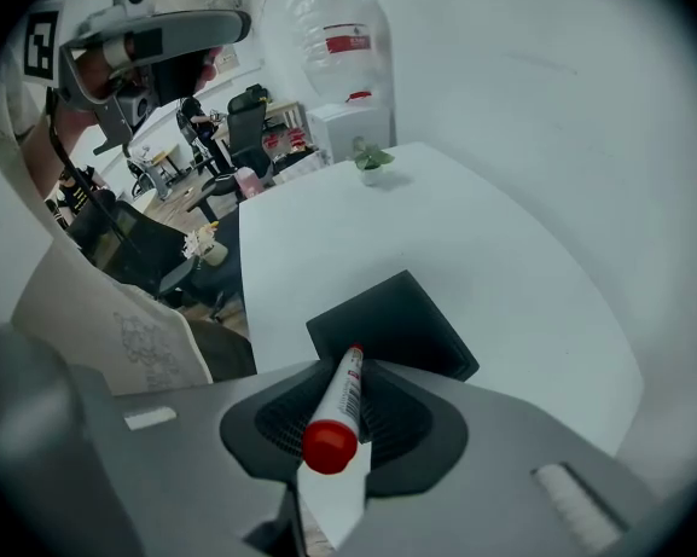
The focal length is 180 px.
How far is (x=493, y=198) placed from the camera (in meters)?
0.325

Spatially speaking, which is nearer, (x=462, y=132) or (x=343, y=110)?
(x=462, y=132)

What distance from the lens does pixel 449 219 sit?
0.312 metres

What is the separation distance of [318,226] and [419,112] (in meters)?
0.554

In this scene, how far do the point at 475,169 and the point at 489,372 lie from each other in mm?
511

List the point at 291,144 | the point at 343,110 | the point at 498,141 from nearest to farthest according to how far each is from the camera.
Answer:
1. the point at 498,141
2. the point at 343,110
3. the point at 291,144

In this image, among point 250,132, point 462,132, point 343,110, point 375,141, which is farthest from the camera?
point 250,132

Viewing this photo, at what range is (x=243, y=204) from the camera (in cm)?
44.2

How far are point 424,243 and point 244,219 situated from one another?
0.413 m

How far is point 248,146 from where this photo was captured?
3.830 ft

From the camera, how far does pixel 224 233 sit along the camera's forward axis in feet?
2.910

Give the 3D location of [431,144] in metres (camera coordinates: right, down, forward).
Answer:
(0.278, -0.450, 0.494)

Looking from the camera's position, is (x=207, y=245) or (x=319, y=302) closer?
(x=319, y=302)

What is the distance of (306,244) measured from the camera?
1.085 feet

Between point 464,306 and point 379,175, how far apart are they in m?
0.330

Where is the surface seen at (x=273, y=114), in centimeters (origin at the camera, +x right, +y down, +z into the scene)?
(-67.9, -146.0, 122.6)

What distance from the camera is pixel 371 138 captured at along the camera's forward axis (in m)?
0.636

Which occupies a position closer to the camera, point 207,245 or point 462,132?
point 462,132

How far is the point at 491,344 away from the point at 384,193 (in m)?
0.344

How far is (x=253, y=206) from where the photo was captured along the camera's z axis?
0.430 metres

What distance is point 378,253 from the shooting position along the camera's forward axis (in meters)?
0.297

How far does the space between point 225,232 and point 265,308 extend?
2.872 ft

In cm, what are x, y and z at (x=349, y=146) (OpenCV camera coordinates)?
(0.3, -53.3, 64.2)
